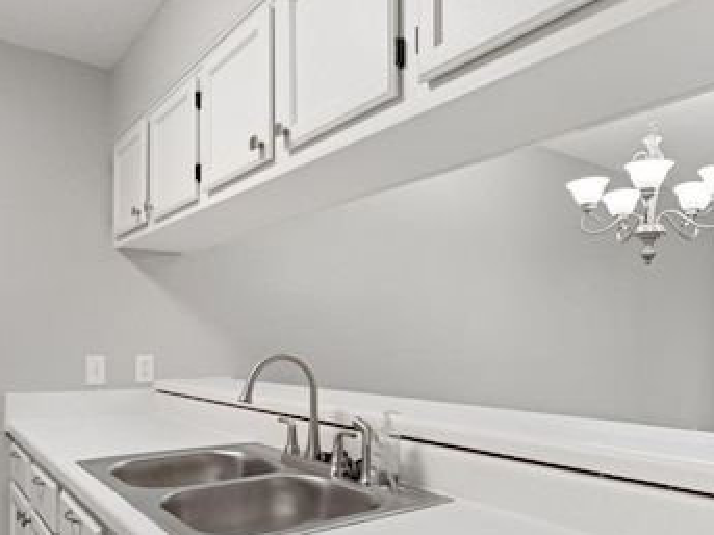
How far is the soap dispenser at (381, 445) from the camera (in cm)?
133.9
